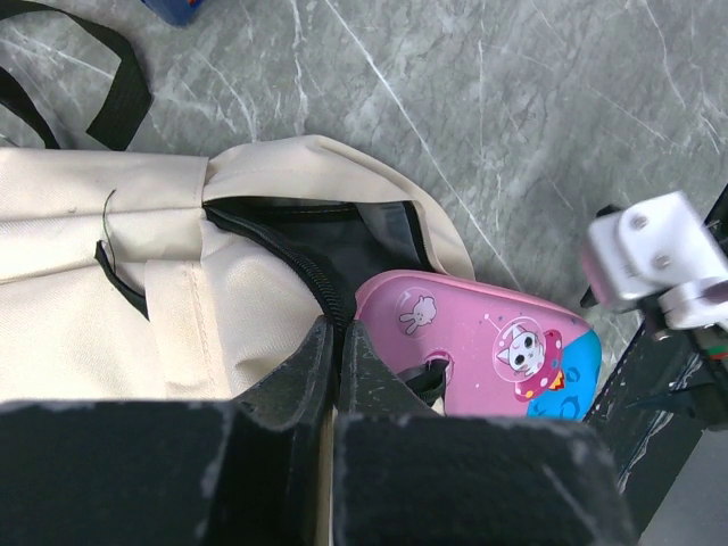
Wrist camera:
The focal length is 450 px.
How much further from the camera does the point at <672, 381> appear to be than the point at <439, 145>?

0.059 m.

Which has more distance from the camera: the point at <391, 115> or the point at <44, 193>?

The point at <391, 115>.

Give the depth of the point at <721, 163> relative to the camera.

0.400 m.

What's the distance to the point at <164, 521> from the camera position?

0.029 m.

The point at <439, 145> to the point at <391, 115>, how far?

0.045 m.

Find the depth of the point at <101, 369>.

0.240 m.

